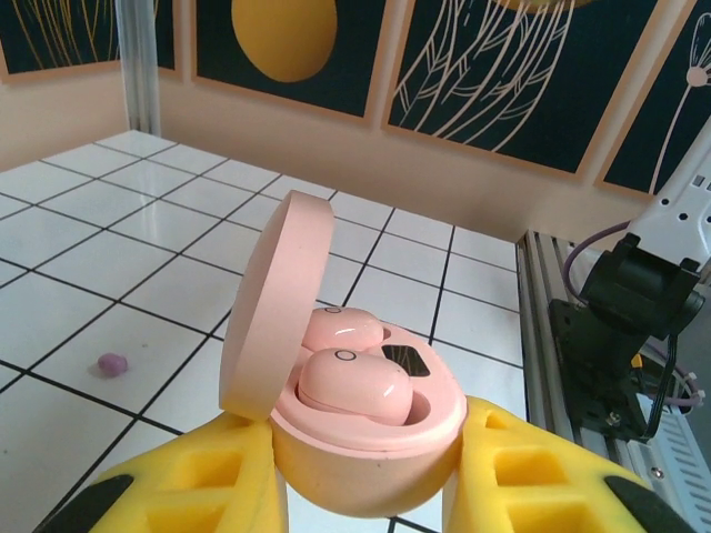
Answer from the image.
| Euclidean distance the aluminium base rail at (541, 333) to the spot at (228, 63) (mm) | 649 |
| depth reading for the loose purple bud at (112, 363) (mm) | 347 |
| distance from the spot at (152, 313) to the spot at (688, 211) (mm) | 479 |
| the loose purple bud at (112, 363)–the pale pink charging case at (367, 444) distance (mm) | 341 |
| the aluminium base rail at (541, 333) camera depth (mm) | 506 |
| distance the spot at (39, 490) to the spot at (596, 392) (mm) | 457 |
